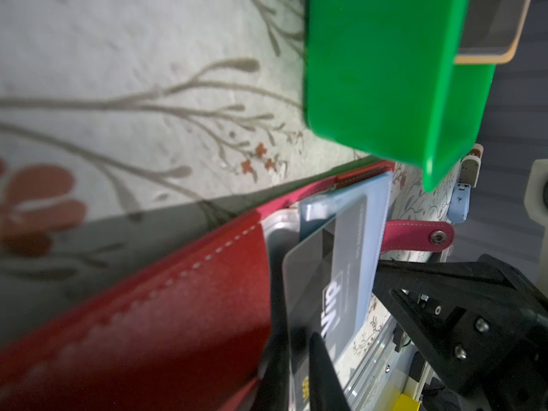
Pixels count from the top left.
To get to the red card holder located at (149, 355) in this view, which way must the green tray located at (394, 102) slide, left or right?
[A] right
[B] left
[B]
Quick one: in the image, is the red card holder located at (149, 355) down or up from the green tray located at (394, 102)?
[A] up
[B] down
[B]
